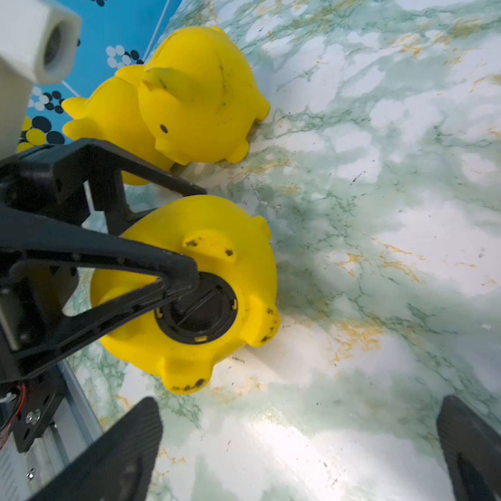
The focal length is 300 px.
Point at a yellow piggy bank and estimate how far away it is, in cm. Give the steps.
Location: (202, 102)
Endpoints: (148, 128), (251, 72)
Apparent size = √((251 - 148)² + (128 - 72)²) = 117 px
Real size ≈ 10.8 cm
Distance from the camera = focal length × real size / apparent size = 300 × 10.8 / 117 = 27.7 cm
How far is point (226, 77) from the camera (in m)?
0.264
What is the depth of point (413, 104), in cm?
23.1
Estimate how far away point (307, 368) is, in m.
0.194
